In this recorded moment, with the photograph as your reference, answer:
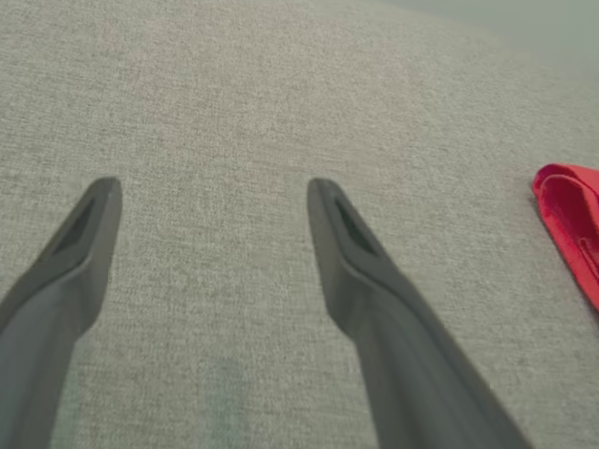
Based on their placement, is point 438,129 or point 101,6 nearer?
point 101,6

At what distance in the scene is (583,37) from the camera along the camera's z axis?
2.832 feet

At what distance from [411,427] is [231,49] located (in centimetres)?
22.8

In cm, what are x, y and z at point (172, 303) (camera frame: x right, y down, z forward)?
(-4.2, 2.6, 15.2)

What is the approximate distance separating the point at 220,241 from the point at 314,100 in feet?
0.362

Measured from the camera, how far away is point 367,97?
26.9 cm

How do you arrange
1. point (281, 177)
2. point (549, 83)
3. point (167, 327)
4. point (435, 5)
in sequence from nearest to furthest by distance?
point (167, 327), point (281, 177), point (549, 83), point (435, 5)

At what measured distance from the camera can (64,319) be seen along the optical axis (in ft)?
0.235

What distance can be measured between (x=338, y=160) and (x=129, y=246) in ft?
0.359

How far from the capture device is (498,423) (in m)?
0.066

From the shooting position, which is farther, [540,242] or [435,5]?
[435,5]

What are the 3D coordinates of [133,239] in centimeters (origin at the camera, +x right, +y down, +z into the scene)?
(-5.8, 0.6, 15.9)

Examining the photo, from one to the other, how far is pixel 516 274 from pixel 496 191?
50mm

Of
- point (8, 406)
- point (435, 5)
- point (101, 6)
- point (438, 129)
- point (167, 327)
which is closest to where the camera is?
point (8, 406)

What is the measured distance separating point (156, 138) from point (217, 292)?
2.88 inches

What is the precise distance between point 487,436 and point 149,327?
107 mm

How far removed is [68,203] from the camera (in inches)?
6.11

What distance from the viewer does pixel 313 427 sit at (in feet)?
0.500

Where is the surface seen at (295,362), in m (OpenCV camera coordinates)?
(-0.002, 0.045, 0.160)

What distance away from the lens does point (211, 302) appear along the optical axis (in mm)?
159

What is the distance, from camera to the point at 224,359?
0.494 ft

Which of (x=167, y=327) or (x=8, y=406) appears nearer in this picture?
(x=8, y=406)

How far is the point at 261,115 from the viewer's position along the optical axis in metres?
0.224
